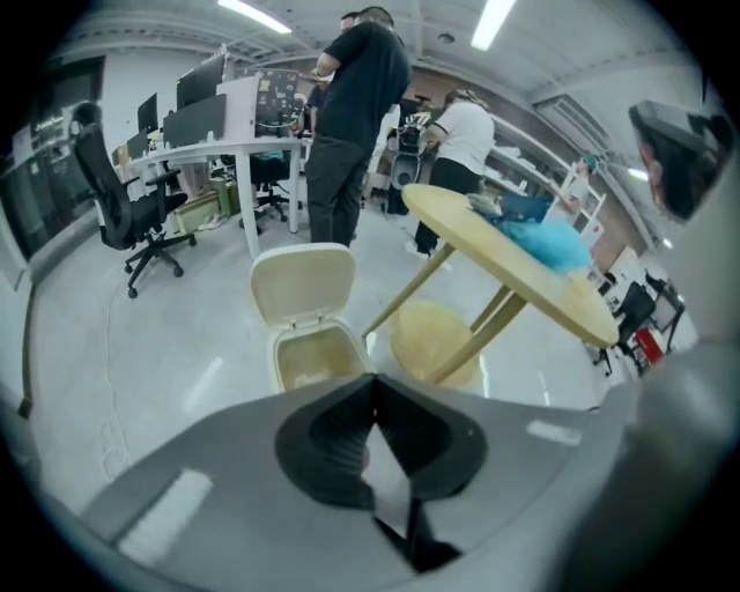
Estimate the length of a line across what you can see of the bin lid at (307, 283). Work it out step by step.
True size ≈ 18.0 cm
Edges: (252, 291), (352, 278)
Size in the image = √((352 − 252)² + (291 − 278)²) = 101 px
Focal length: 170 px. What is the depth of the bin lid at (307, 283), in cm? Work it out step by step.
Depth = focal length × true size / size in the image = 170 × 18.0 / 101 = 30.3 cm
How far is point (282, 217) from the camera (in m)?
1.54
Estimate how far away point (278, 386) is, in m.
0.30
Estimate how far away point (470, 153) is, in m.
0.92
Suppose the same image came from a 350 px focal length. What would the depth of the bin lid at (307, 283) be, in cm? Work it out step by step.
Depth = focal length × true size / size in the image = 350 × 18.0 / 101 = 62.4 cm
